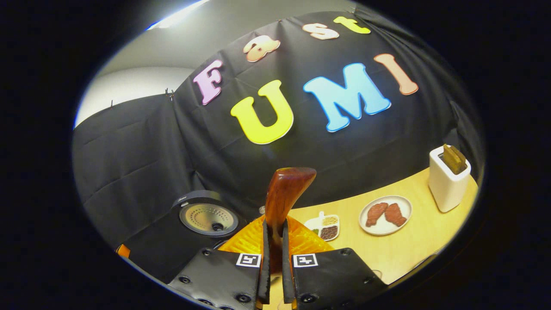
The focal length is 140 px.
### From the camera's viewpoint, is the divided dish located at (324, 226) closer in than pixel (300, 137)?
yep

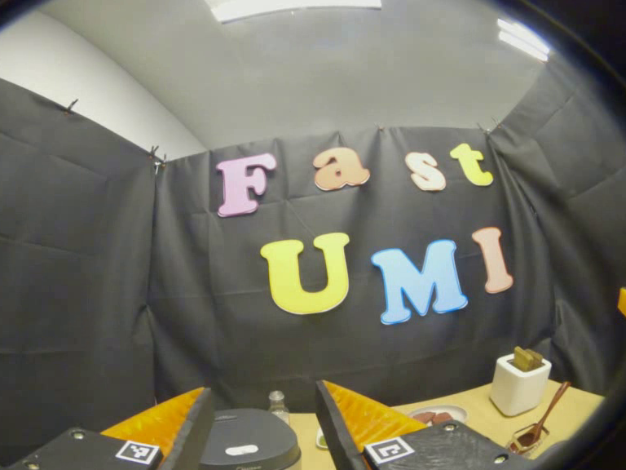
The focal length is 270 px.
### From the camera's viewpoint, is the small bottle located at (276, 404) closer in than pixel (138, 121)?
yep

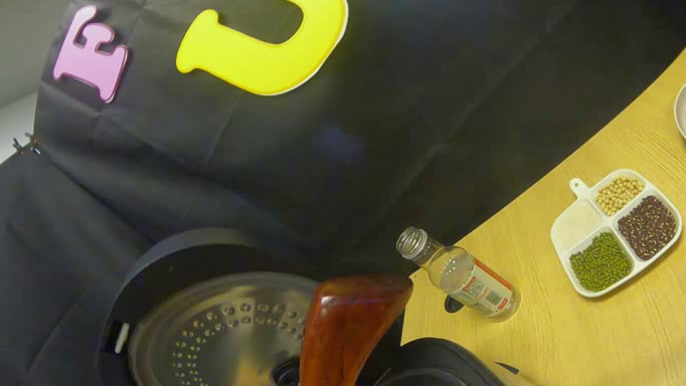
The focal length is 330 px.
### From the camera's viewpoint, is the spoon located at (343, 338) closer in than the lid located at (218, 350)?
yep

